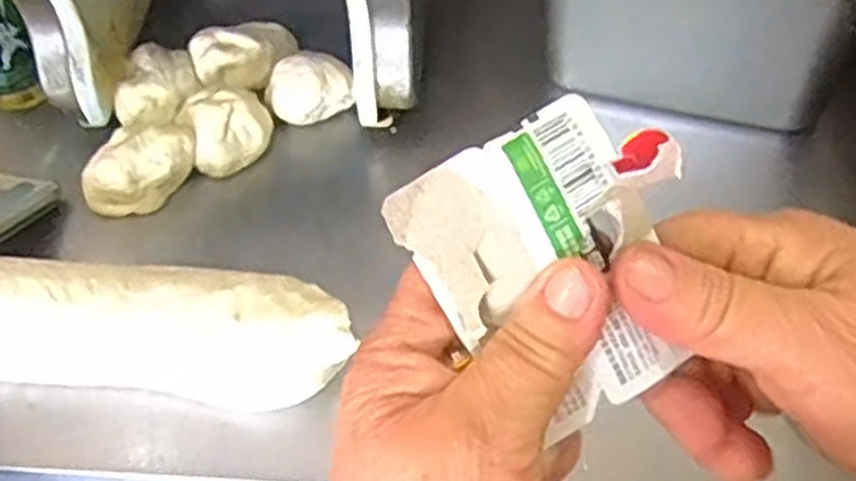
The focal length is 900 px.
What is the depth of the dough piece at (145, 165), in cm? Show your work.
Endpoints: (82, 170), (192, 170)
Real span ≈ 8.2 cm
Span in the image = 192 - 82 = 110 px
Depth = focal length * real span / span in the image = 900 * 8.2 / 110 = 67.1 cm
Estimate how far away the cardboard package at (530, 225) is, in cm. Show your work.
Endpoints: (494, 138), (646, 390)
Real span ≈ 7.7 cm
Span in the image = sqrt((646 - 494)^2 + (390 - 138)^2) = 294 px
Depth = focal length * real span / span in the image = 900 * 7.7 / 294 = 23.6 cm
